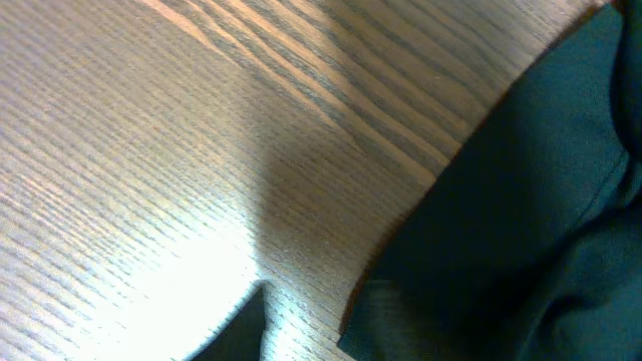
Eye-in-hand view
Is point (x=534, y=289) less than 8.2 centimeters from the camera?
No.
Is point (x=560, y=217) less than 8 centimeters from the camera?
No.
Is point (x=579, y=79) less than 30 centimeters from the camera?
Yes.
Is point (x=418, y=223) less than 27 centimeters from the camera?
Yes.
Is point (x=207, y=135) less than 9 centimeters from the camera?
No.
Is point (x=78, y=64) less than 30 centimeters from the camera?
Yes.
